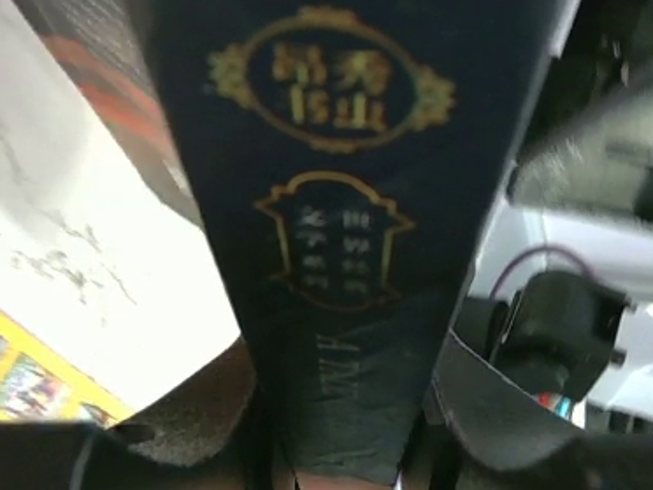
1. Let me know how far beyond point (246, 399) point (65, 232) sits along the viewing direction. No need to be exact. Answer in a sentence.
The camera's distance to point (65, 232) is greater than its distance to point (246, 399) by 19 centimetres.
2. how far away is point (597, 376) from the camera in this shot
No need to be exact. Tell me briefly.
The depth of point (597, 376) is 46 centimetres.
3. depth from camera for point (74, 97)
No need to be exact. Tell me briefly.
The camera sees point (74, 97) at a depth of 27 centimetres.
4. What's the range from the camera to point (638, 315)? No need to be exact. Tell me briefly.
From the lens, point (638, 315) is about 48 centimetres away.
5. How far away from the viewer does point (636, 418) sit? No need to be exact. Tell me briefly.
From the lens, point (636, 418) is about 48 centimetres away.
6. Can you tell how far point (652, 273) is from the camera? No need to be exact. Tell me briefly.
Judging by eye, point (652, 273) is 76 centimetres from the camera.
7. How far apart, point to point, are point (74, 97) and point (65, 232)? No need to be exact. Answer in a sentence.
A straight line from point (74, 97) to point (65, 232) would be 5 centimetres long.
